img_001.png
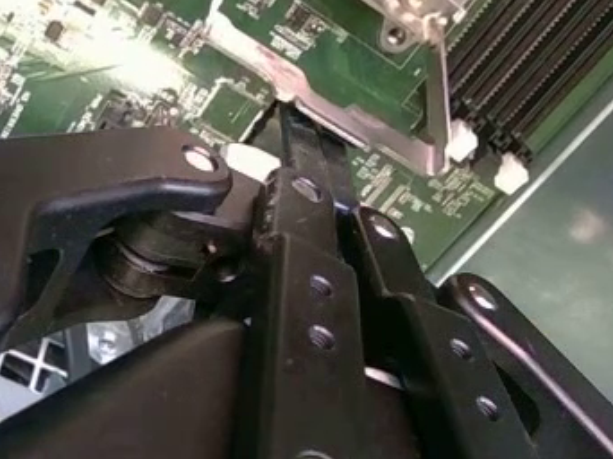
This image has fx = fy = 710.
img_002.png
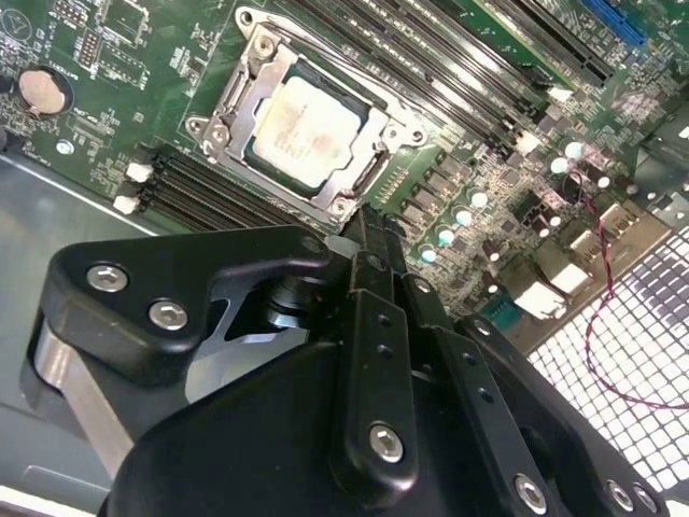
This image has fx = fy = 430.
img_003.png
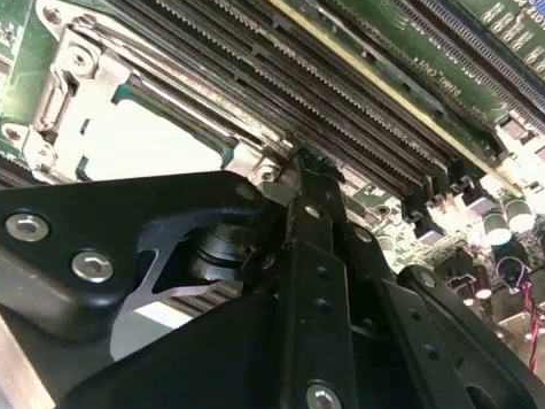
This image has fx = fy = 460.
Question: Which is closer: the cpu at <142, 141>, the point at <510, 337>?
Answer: the cpu at <142, 141>

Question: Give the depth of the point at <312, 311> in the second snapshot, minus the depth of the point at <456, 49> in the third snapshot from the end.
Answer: -91 mm

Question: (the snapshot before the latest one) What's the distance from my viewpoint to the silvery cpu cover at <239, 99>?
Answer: about 197 mm

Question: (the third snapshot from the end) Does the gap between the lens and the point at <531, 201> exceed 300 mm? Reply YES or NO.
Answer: NO

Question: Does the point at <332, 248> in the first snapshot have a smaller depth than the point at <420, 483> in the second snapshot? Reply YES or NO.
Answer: NO

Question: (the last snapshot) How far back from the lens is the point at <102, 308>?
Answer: about 67 mm

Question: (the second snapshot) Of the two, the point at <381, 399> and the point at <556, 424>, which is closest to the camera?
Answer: the point at <381, 399>

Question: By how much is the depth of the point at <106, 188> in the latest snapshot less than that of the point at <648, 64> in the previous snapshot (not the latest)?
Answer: 103 mm

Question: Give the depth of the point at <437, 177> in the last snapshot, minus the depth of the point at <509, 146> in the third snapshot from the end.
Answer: -66 mm

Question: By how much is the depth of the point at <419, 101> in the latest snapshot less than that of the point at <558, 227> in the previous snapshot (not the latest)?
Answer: 98 mm

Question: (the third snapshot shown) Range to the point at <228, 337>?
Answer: about 74 mm

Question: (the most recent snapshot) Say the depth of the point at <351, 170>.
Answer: about 160 mm

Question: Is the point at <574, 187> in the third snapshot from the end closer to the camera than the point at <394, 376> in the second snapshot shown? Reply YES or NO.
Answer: NO

